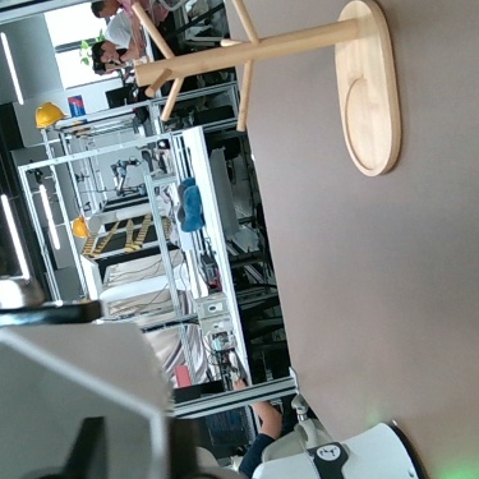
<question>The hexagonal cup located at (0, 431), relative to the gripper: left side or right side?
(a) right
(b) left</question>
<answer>(b) left</answer>
